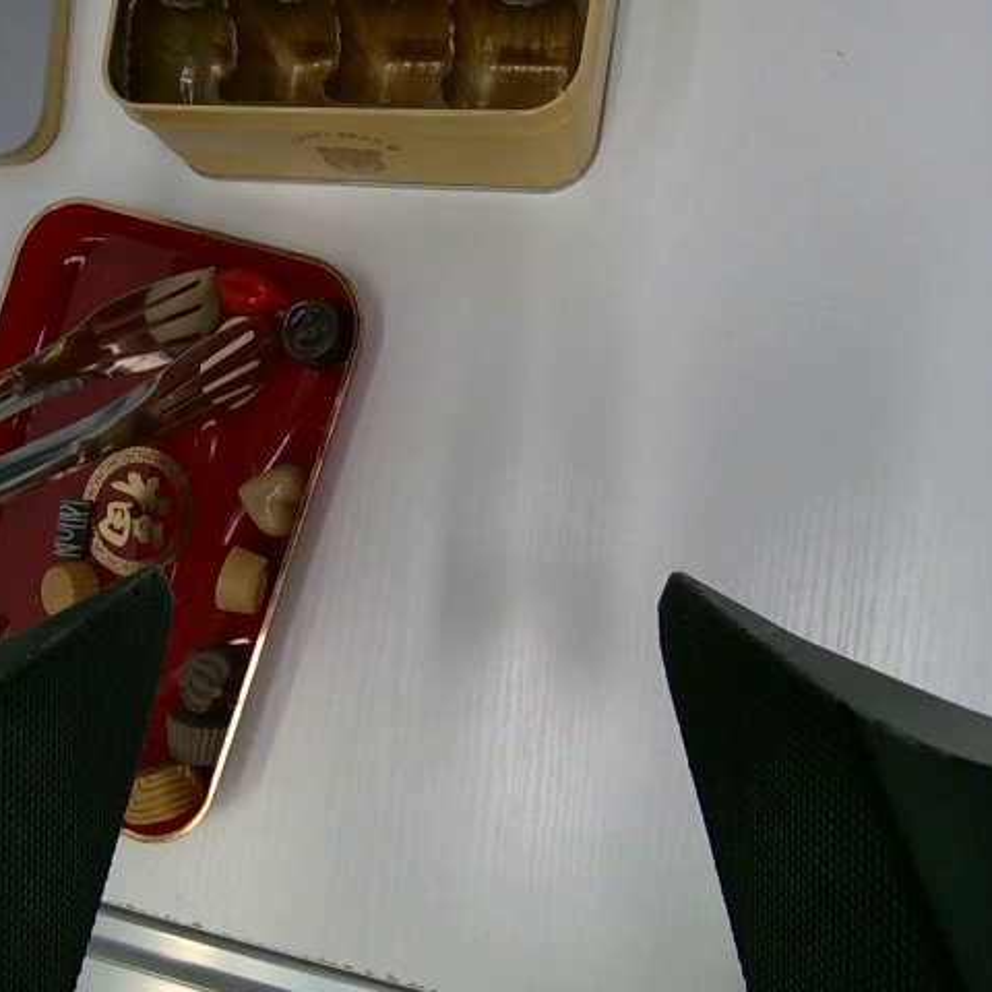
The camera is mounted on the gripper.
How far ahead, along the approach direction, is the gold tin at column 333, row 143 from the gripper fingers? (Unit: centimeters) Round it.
21 cm
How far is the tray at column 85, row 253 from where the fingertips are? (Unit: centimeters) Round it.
29 cm
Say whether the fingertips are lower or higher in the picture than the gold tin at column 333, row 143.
lower
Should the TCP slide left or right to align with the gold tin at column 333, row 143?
left
